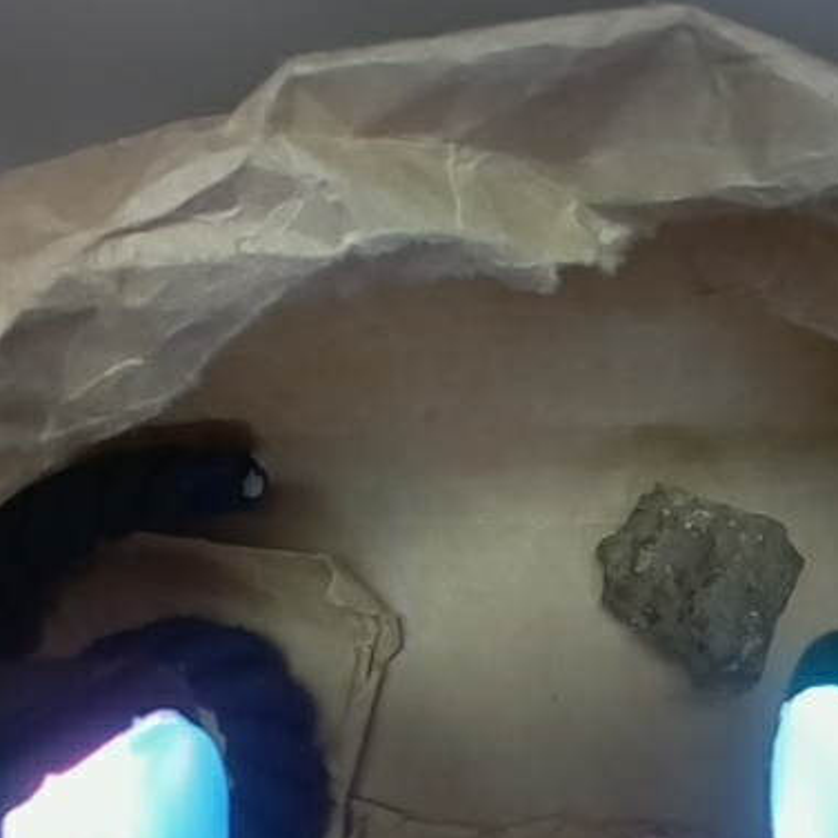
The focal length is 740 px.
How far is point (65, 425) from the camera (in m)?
0.067
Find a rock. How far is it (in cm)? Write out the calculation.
Position in the image: (701, 572)
Endpoints: (596, 550), (777, 619)
Size in pixels = sqrt((777 - 596)**2 + (619 - 550)**2) = 194 px
Real size ~ 3.4 cm
Depth = focal length * real size / size in pixels = 740 * 3.4 / 194 = 13.0 cm
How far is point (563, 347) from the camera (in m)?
0.137
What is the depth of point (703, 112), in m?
0.064
